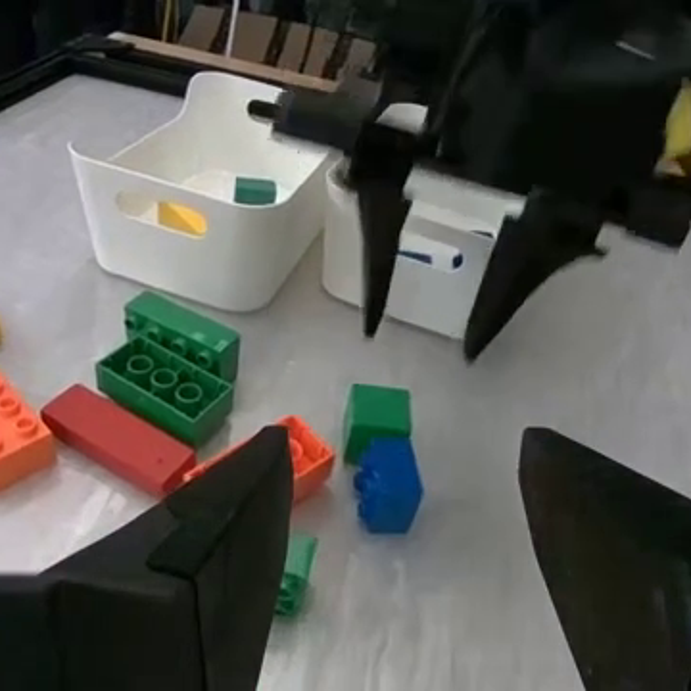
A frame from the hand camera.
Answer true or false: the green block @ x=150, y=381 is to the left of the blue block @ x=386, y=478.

true

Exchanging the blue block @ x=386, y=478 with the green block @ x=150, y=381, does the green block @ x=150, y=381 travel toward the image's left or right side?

right

